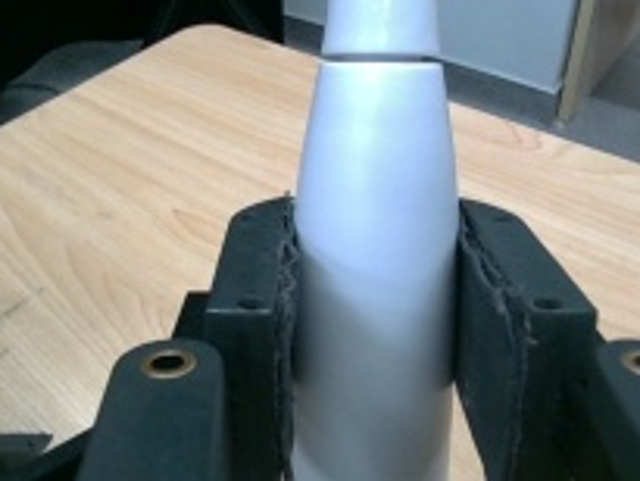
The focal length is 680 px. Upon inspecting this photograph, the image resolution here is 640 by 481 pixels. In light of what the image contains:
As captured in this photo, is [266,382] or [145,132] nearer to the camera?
[266,382]

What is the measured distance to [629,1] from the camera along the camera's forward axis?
4.866 feet

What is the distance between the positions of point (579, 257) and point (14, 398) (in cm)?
26.9

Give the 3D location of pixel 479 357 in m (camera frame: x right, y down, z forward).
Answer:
(0.020, 0.015, 0.088)

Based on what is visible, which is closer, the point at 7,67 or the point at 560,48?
the point at 560,48

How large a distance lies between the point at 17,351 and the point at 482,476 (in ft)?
0.68

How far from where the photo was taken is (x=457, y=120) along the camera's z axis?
427 millimetres

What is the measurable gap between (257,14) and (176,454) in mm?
1562

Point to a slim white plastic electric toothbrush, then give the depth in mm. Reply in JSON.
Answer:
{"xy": [373, 292], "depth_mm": 90}

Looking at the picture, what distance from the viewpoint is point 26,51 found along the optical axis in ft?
4.83

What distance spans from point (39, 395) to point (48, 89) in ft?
4.83

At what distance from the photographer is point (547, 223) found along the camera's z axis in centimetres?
35.5

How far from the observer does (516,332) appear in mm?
76

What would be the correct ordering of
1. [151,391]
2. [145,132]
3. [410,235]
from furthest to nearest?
[145,132] → [410,235] → [151,391]

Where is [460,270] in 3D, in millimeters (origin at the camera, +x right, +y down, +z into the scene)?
(20, 4, 96)

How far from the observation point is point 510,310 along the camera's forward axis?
0.08 meters

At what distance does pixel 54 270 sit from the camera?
347mm

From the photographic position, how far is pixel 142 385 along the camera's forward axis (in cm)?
6.6
